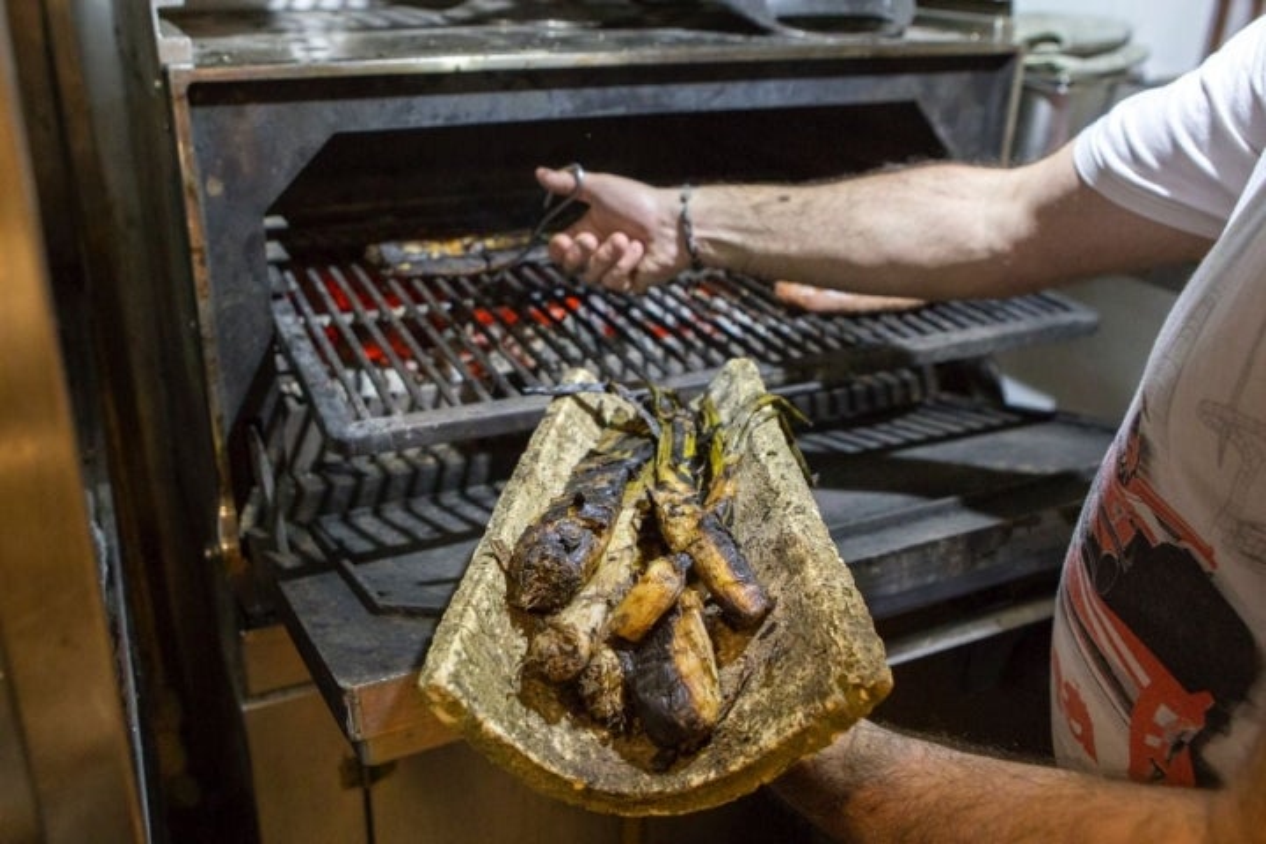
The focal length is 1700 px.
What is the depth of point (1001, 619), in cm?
129.7
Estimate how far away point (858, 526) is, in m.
1.20
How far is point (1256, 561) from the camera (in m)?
0.95
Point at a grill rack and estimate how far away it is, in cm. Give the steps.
Position in the image: (567, 324)
Edge pixels: (285, 352), (1094, 324)
Span in pixels = √((1094 − 285)² + (352 − 324)²) = 809 px
Physical span ≈ 61.7 cm
Distance from the camera = focal length × physical span ÷ span in pixels = 1700 × 61.7 ÷ 809 = 129.7 cm
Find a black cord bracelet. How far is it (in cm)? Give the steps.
Position in the image: (688, 229)
Edge pixels: (683, 185), (695, 269)
Span in pixels = √((695 − 683)² + (269 − 185)²) = 85 px
Physical span ≈ 6.5 cm
Distance from the camera = focal length × physical span ÷ span in pixels = 1700 × 6.5 ÷ 85 = 130.0 cm
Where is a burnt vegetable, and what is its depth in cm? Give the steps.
Position in the image: (702, 526)
Edge pixels: (663, 426), (748, 626)
Span in pixels = √((748 − 663)² + (626 − 426)²) = 217 px
Physical span ≈ 12.9 cm
Distance from the camera = focal length × physical span ÷ span in pixels = 1700 × 12.9 ÷ 217 = 101.1 cm
